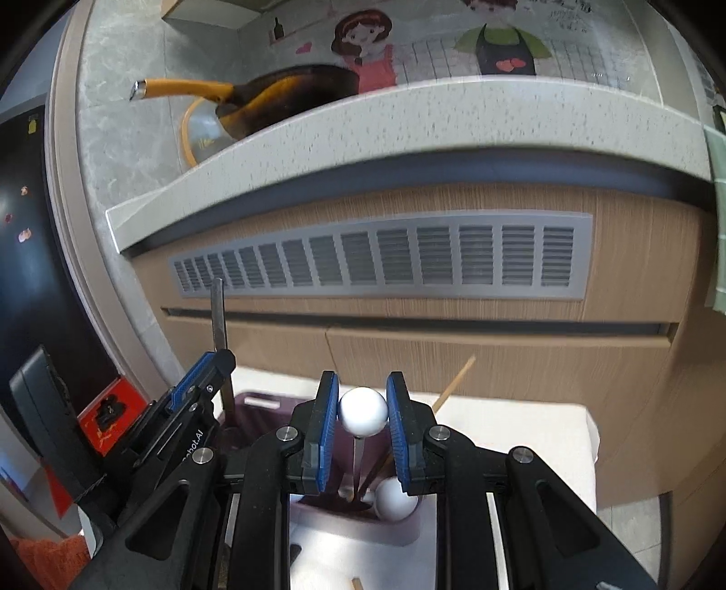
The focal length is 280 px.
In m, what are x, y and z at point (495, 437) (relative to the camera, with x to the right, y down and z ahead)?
(0.145, 0.139, 0.252)

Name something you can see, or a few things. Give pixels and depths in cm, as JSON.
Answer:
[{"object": "white ball", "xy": [363, 412], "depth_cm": 9.6}]

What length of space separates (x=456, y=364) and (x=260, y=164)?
0.291 meters

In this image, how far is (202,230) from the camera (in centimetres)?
33.7

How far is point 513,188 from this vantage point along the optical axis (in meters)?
0.184

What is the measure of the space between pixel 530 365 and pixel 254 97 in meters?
0.567

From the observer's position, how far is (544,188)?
17.3 centimetres

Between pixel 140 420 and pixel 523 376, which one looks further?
pixel 523 376

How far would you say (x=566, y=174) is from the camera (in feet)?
0.520

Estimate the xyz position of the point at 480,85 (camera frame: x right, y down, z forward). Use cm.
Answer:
(8.2, -15.3, 13.3)

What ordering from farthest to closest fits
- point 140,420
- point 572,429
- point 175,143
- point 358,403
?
point 175,143
point 572,429
point 140,420
point 358,403

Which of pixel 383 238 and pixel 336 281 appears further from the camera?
pixel 336 281

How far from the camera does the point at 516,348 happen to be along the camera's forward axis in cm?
25.5

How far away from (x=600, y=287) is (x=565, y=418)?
0.155 m

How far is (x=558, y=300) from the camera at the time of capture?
21.1 cm

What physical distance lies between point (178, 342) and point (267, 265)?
41.0 centimetres

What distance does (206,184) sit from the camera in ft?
0.861

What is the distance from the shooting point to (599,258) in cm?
17.5
